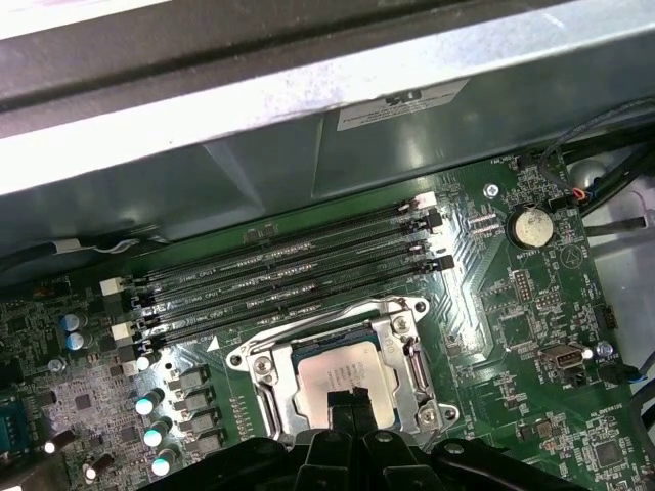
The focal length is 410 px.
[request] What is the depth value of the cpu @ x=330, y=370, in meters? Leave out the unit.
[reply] 0.191
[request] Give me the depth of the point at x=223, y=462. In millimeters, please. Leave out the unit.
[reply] 95
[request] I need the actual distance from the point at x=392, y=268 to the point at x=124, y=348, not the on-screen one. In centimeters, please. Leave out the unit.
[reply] 12.8
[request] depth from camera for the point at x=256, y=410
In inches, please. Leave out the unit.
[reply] 7.7
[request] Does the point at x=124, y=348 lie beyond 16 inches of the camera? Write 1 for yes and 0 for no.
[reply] 0
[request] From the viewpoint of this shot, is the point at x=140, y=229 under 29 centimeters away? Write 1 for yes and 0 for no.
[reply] 1
